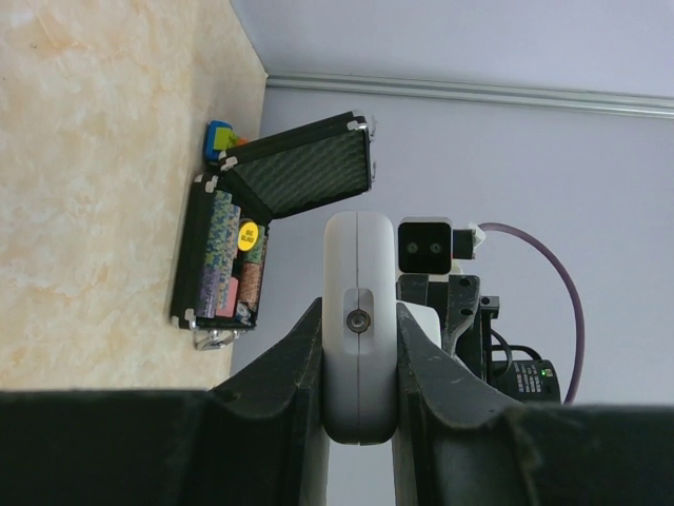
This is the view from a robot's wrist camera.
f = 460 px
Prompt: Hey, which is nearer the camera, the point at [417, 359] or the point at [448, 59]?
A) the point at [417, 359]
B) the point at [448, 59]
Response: A)

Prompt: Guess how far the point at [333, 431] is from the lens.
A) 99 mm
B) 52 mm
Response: A)

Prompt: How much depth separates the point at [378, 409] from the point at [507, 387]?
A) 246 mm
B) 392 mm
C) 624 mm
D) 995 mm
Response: A)

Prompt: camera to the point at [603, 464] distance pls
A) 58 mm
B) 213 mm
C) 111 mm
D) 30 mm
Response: D)

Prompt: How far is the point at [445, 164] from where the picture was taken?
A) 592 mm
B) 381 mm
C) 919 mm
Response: C)

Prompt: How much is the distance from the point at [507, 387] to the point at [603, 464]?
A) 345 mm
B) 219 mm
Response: A)

